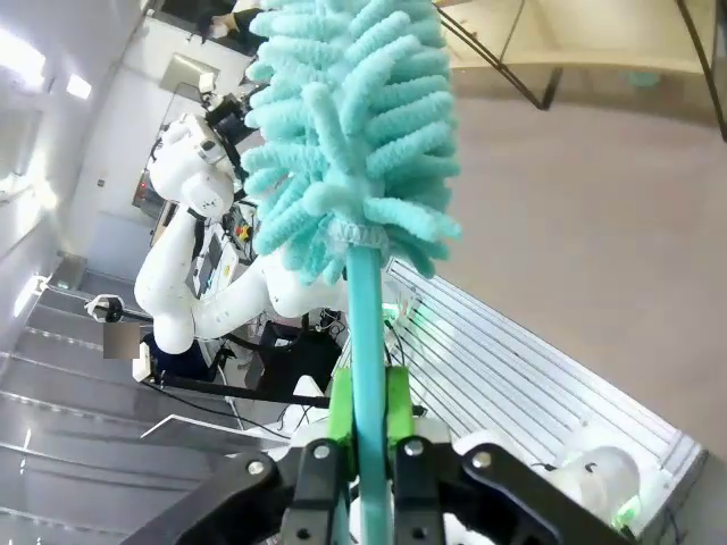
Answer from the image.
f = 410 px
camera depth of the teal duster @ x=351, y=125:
10.7 centimeters
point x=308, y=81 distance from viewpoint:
11.1 centimeters
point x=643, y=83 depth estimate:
55.7 centimeters
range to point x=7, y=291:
300.6 centimeters
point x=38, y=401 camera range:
301.5 centimeters
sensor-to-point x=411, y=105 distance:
10.9 centimeters
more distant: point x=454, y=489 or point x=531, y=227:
Point x=531, y=227
